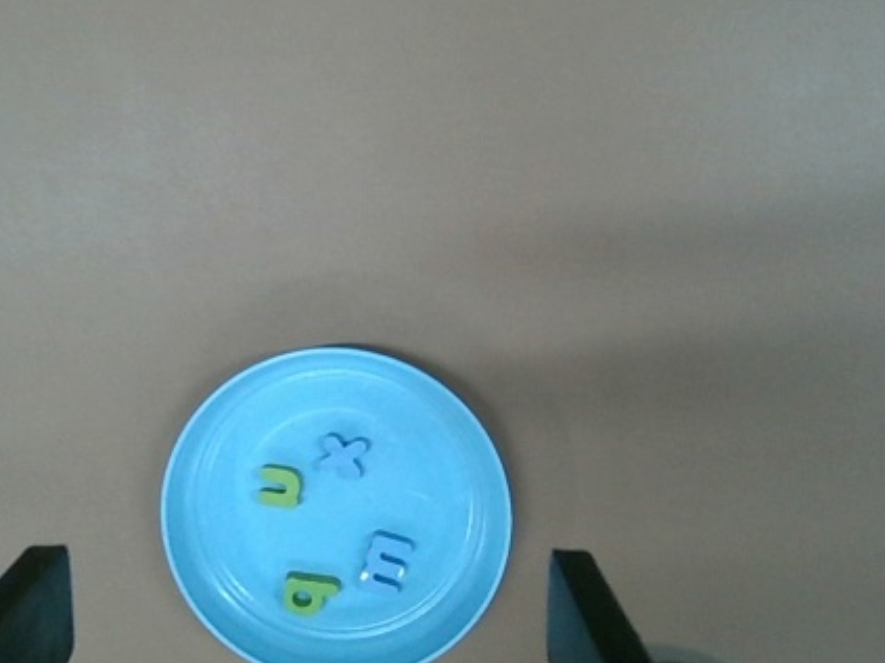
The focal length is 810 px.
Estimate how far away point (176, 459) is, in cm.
45.9
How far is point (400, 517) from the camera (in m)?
0.478
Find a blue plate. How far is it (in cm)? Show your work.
Position in the image: (337, 505)
Edges: (162, 516), (509, 516)
Size in pixels = 509 - 162 = 347 px
True size: about 19.8 cm
Depth = focal length * true size / size in pixels = 810 * 19.8 / 347 = 46.2 cm
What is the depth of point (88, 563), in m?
0.497
